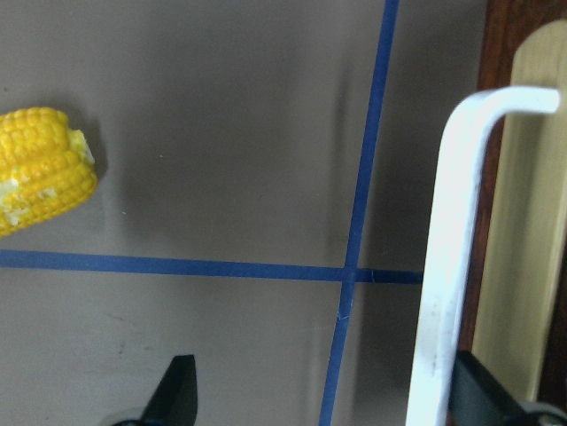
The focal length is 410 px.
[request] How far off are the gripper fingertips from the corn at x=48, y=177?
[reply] It's 143 mm.
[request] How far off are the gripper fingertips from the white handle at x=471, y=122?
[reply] It's 104 mm.
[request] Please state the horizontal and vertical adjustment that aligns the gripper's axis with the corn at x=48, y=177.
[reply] Move the gripper 120 mm to the left and 71 mm up.
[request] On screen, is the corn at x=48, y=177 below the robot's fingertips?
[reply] No.
